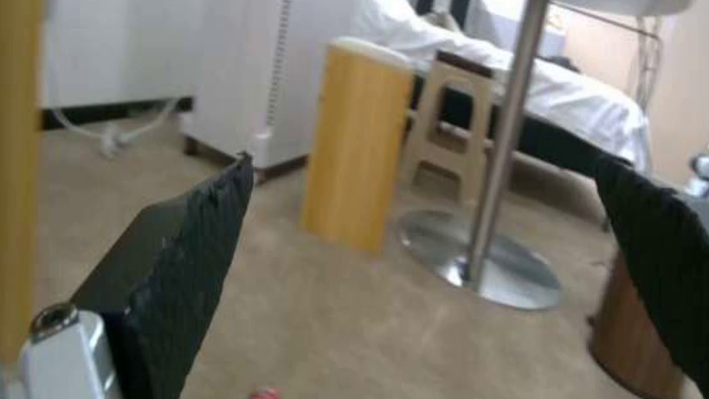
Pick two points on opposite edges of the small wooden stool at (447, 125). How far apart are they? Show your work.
Real size ~ 31.6 cm
Opposite edges: (416, 116), (486, 136)
Size in pixels = sqrt((486 - 416)**2 + (136 - 116)**2) = 73 px
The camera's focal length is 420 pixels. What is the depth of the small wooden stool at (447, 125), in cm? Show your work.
Distance = focal length * real size / size in pixels = 420 * 31.6 / 73 = 181.8 cm
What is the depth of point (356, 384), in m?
0.639
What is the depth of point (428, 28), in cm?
214.7
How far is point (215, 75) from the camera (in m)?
1.107
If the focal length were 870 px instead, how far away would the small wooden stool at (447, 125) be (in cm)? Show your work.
Distance = focal length * real size / size in pixels = 870 * 31.6 / 73 = 376.6 cm
